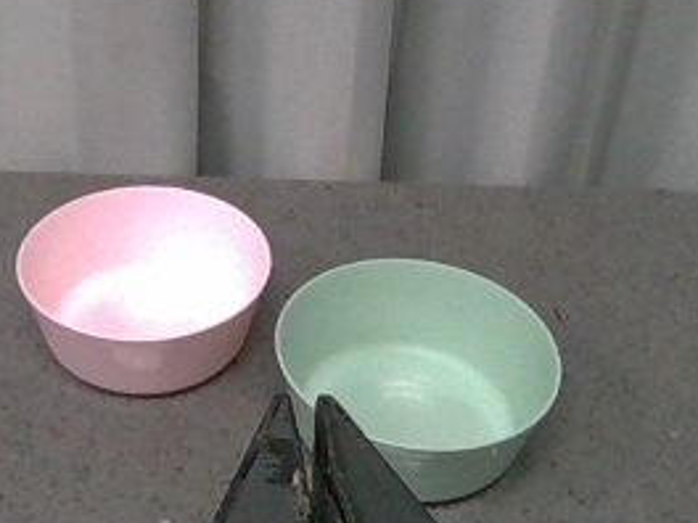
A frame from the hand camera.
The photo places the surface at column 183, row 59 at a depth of 23.7 inches.
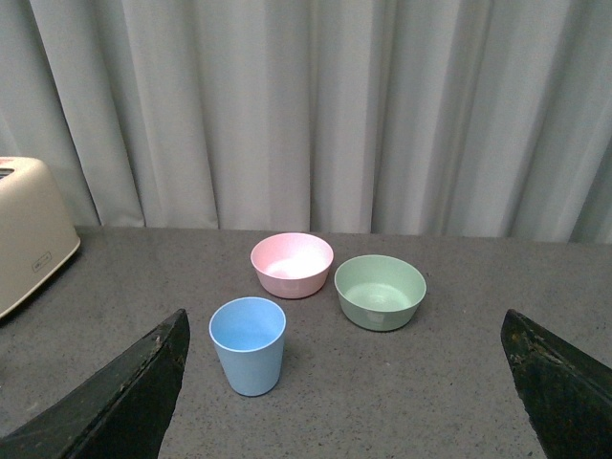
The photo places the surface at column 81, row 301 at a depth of 21.2 inches.
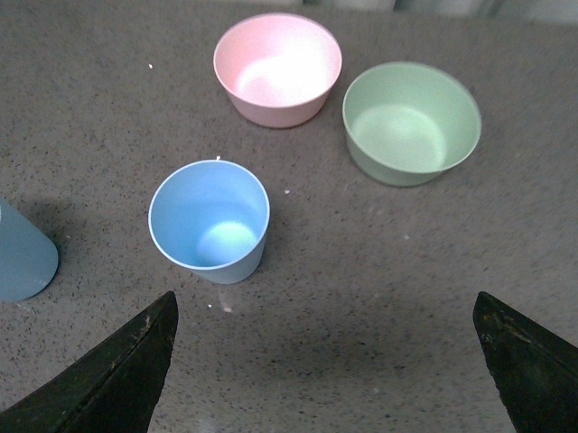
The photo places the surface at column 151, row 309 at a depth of 3.5 inches.
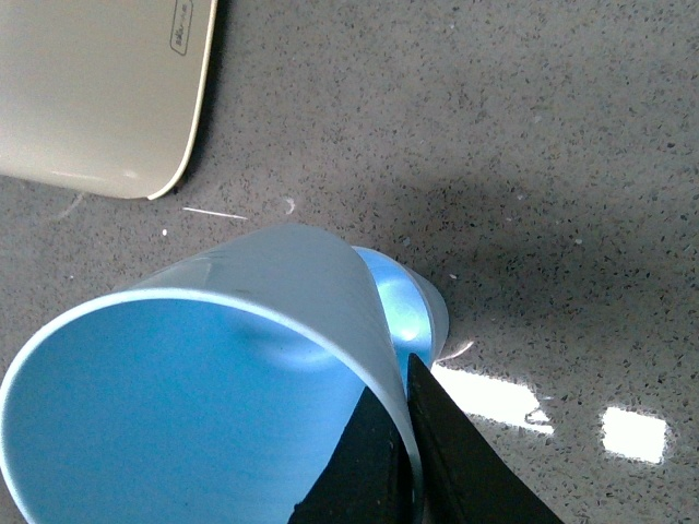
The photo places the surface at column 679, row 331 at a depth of 8.1 inches.
